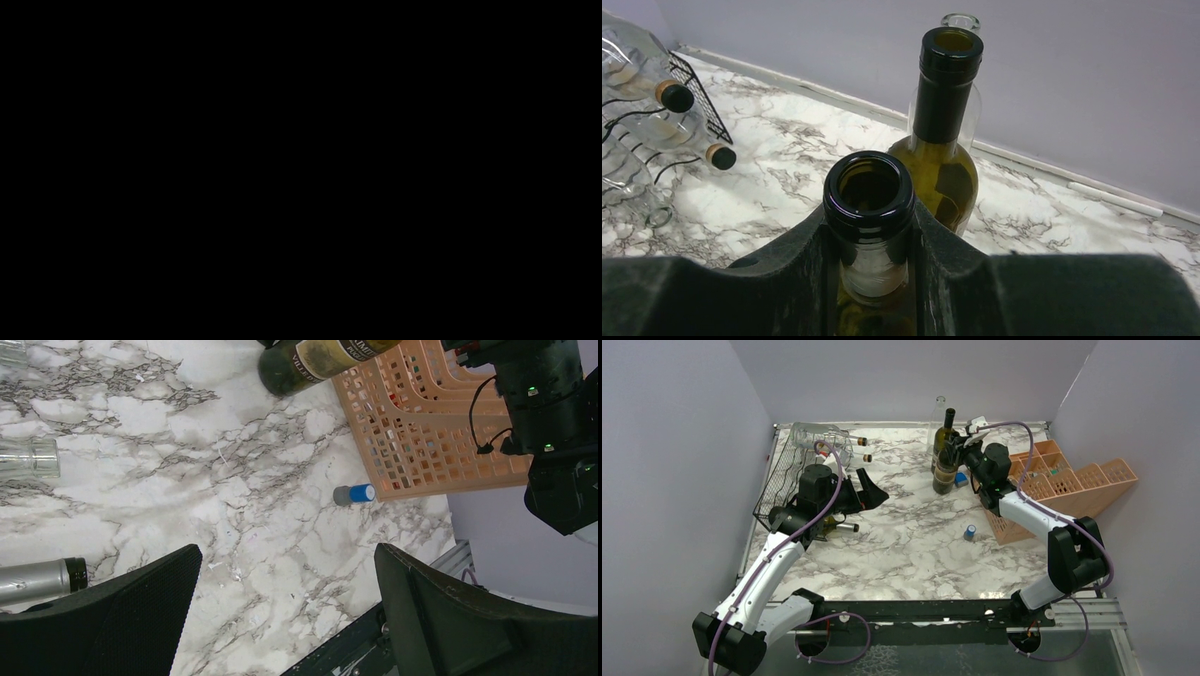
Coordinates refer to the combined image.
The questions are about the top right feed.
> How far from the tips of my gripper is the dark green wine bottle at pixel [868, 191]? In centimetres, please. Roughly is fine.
3 centimetres
